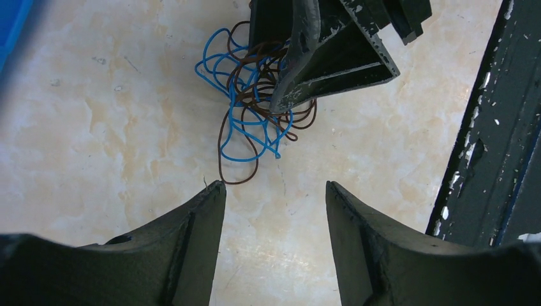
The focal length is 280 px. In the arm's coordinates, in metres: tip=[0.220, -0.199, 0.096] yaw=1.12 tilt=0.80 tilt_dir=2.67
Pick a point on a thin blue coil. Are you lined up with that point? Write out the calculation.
Thin blue coil: pixel (269, 143)
Going straight down, the gripper lands at: (273, 168)
Error right in the picture ~ -0.004 m
Error up in the picture ~ 0.022 m
Picture right, in the arm's axes = (cos(yaw), sin(yaw)) = (cos(1.12), sin(1.12)) = (0.436, 0.900)
Picture up, in the arm's axes = (-sin(yaw), cos(yaw)) = (-0.900, 0.436)
Move = error right * picture right + error up * picture up = -0.004 * (0.436, 0.900) + 0.022 * (-0.900, 0.436) = (-0.022, 0.006) m
Target = tip + move = (0.220, -0.199) + (-0.022, 0.006) = (0.198, -0.193) m
Distance to move = sqrt((-0.022)**2 + 0.006**2) = 0.023 m
Lined up (within 0.02 m)? 0.023 >= 0.02, so no
